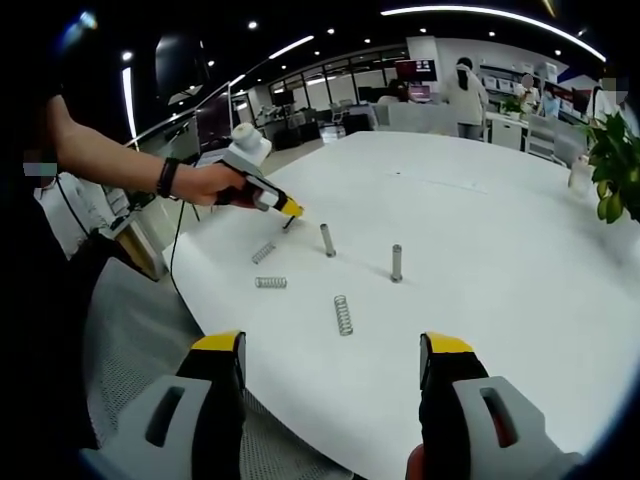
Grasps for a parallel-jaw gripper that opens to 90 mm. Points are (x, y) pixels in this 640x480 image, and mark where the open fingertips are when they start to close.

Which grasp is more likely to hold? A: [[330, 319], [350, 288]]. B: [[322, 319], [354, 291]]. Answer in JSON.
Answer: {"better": "B", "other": "slips"}

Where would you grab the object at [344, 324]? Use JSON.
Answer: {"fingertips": [[327, 310], [354, 300]]}

